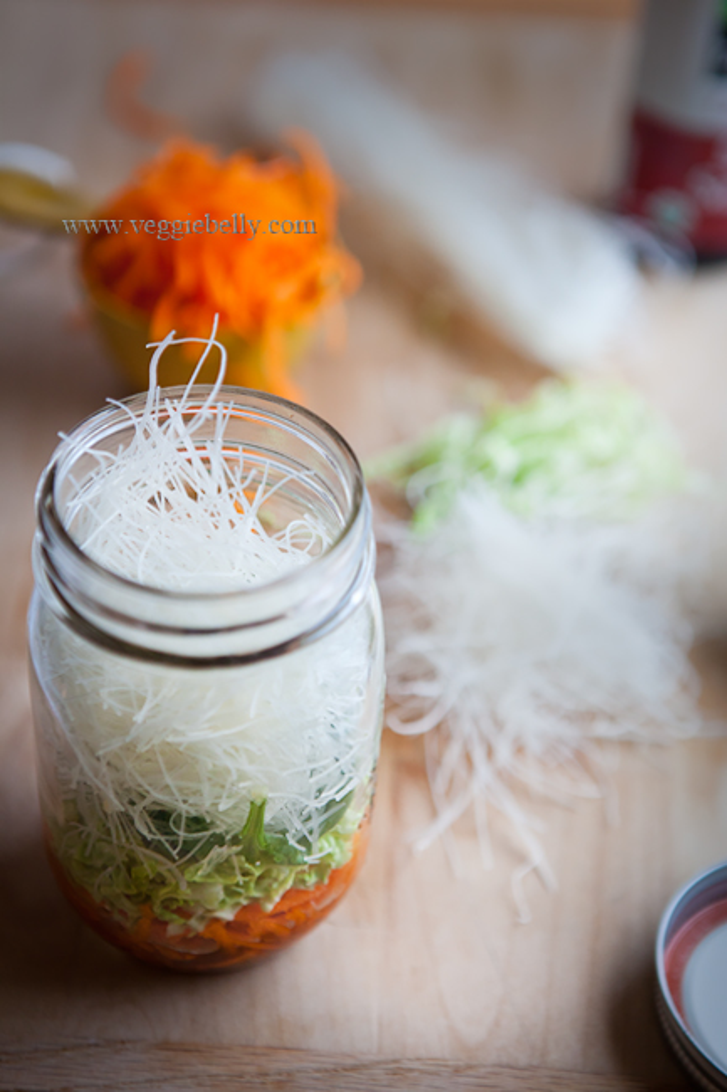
In this image, the depth of the shredded green cabbage pile near column 544, row 457 is roughly 52.7 cm.
The mason jar rim near column 193, row 600 has a depth from the camera of 33.2 cm.
The segment joining the yellow bowl near column 177, row 362 and the shredded carrot in bowl near column 222, row 261 has a length of 3.5 cm.
